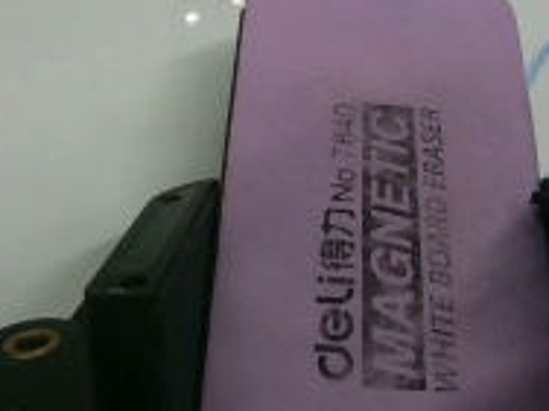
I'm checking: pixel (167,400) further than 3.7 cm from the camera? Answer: yes
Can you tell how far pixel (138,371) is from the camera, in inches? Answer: 2.7
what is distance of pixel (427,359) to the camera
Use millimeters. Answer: 78
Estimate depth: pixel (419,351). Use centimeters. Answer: 7.9
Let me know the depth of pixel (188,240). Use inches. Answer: 3.1
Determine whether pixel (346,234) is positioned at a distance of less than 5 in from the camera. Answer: yes
